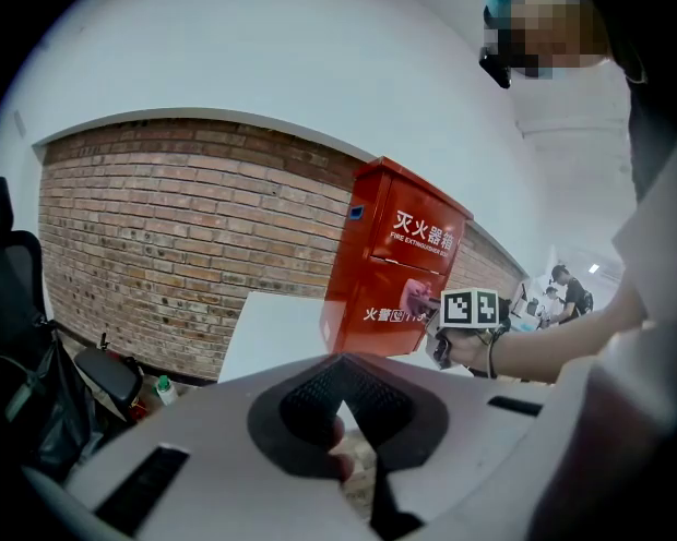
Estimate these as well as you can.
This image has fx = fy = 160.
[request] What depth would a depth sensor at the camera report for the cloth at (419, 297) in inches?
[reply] 14.4
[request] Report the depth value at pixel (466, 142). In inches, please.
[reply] 26.8
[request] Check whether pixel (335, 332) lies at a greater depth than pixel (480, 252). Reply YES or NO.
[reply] NO
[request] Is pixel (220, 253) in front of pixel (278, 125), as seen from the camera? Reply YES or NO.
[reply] NO
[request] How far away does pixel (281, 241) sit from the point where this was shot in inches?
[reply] 27.3
